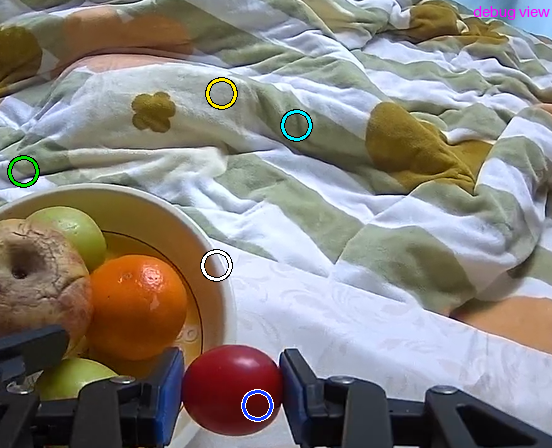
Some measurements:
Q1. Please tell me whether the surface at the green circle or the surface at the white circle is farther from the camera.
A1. the surface at the green circle

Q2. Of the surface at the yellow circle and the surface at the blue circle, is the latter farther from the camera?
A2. no

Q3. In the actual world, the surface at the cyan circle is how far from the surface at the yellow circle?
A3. approx. 11.1 cm

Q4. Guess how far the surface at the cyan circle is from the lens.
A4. approx. 61.3 cm

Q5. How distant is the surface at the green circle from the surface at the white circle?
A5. approx. 47.1 cm

